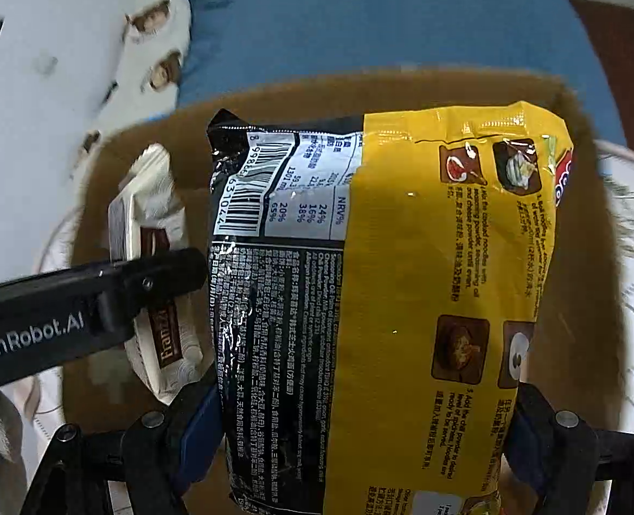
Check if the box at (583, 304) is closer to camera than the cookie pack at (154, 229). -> yes
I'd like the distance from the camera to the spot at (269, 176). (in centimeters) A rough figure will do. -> approximately 10 centimeters
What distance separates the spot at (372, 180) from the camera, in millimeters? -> approximately 85 millimeters
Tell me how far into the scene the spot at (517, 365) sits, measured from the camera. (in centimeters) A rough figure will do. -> approximately 7 centimeters
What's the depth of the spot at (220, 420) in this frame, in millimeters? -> approximately 87 millimeters
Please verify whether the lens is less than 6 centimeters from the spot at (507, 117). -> no
